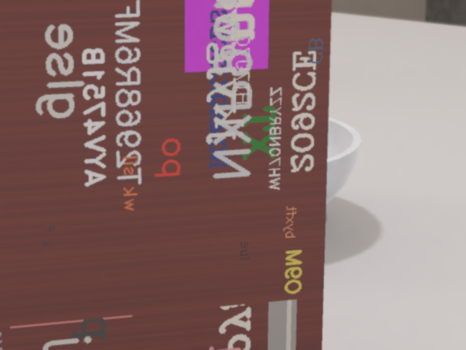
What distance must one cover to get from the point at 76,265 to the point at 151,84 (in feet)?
0.16

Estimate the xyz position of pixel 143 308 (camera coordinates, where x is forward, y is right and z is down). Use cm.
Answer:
(35.2, -2.3, 3.4)

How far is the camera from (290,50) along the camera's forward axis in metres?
0.34

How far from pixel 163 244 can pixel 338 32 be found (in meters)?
0.67

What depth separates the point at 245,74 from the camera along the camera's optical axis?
34.3 centimetres

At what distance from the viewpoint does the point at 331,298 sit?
0.47m

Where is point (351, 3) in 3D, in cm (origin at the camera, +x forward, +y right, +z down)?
(510.8, 43.7, -63.3)

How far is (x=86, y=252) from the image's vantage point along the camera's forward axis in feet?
1.13

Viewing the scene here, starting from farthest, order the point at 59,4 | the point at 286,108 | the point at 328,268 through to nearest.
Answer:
1. the point at 328,268
2. the point at 286,108
3. the point at 59,4

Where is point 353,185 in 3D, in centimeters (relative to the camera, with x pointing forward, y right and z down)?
(60.8, 5.3, 0.5)

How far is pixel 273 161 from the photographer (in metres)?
0.35

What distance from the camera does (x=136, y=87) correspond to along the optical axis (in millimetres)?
336

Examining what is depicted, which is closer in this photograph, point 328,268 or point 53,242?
point 53,242

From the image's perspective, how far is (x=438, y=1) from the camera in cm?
524.6

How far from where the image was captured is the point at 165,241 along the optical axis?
34.9 cm

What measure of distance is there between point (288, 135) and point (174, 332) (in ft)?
0.19

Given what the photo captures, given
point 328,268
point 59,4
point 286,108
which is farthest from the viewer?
point 328,268

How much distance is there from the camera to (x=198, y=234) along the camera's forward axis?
1.151 feet

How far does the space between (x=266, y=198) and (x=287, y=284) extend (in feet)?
0.08

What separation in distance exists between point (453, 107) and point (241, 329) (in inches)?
16.81

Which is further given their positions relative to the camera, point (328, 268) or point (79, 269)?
point (328, 268)

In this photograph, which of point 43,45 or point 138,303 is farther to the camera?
point 138,303

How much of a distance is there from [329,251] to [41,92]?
0.21m
